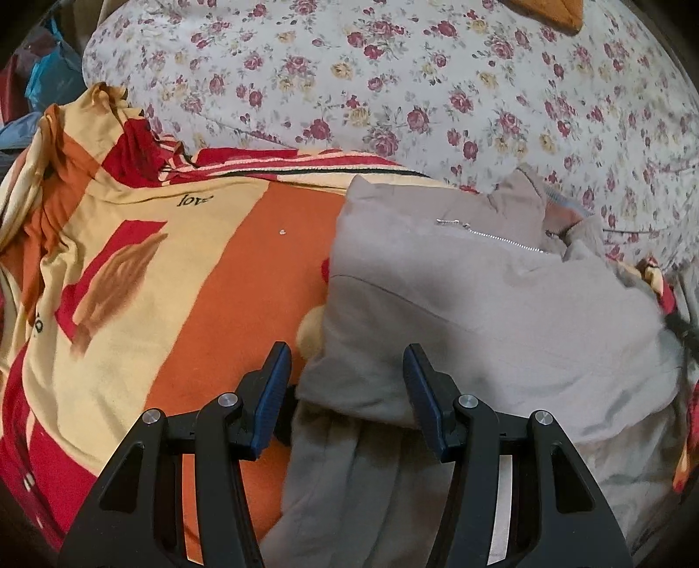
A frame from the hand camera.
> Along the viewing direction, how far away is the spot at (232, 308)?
Depth: 16.4 cm.
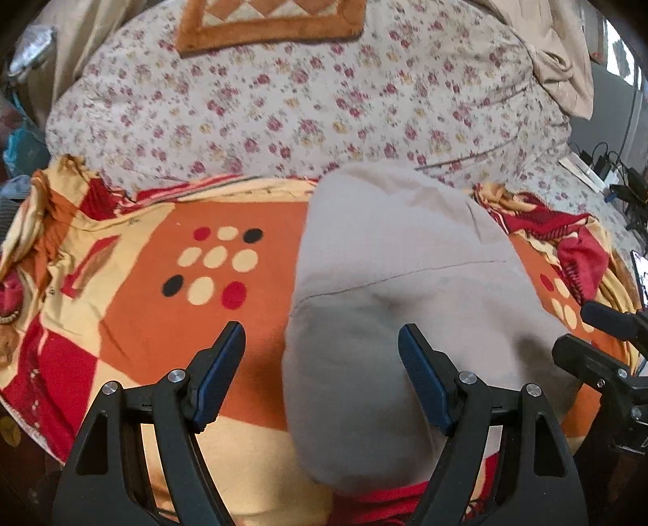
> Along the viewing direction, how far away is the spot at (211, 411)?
Depth: 6.6 cm.
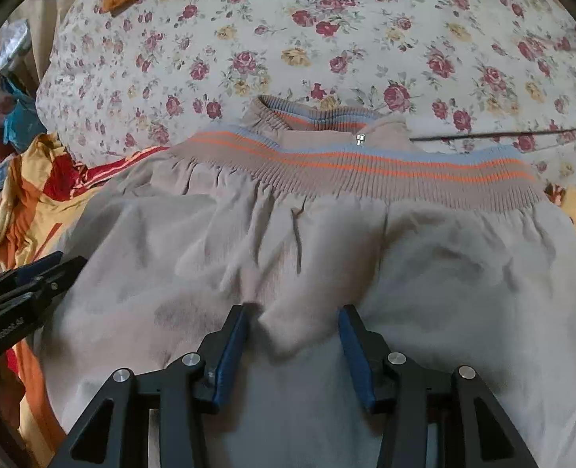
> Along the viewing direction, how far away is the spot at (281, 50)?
Depth: 19.9 cm.
